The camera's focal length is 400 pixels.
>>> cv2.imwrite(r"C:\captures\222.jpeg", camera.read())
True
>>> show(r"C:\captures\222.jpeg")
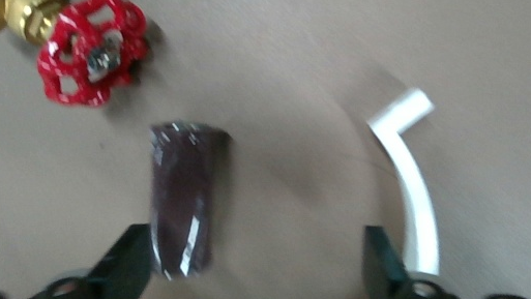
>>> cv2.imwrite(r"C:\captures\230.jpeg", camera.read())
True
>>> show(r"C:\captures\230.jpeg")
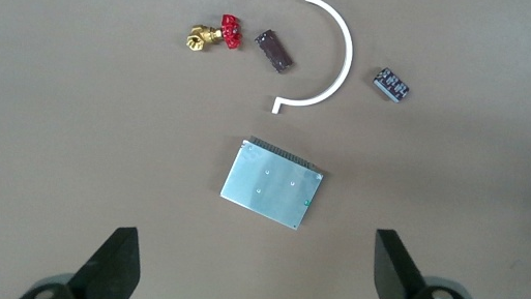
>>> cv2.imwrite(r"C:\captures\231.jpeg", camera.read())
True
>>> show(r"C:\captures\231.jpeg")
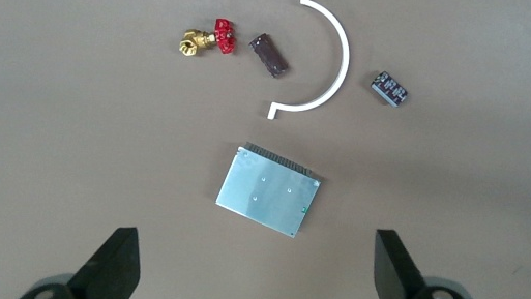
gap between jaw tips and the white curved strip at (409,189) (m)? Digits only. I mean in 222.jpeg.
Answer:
0.068
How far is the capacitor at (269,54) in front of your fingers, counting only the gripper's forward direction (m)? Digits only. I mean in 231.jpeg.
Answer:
0.423
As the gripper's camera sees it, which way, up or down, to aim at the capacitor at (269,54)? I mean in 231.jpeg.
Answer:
up
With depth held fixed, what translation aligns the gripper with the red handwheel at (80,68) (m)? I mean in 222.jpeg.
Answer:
left 0.066, up 0.075
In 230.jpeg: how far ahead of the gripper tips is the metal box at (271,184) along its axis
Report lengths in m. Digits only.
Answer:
0.435
